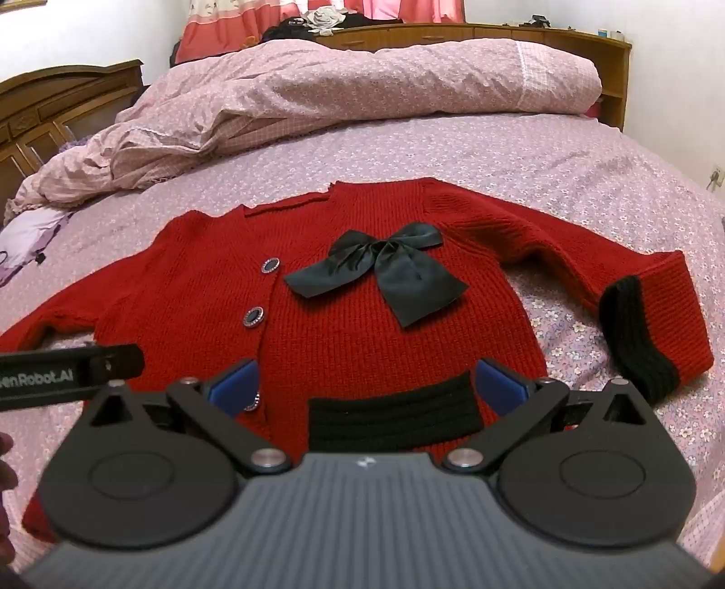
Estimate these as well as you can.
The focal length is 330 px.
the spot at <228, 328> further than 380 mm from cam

No

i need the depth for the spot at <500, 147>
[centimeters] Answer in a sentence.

The spot at <500, 147> sits 54 cm from the camera.

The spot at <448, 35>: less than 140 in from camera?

Yes

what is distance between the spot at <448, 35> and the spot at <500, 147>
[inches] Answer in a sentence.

The distance from the spot at <448, 35> to the spot at <500, 147> is 81 in.

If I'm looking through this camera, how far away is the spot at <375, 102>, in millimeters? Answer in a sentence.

The spot at <375, 102> sits 693 mm from the camera.

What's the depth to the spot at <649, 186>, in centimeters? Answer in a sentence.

Looking through the camera, the spot at <649, 186> is about 38 cm away.

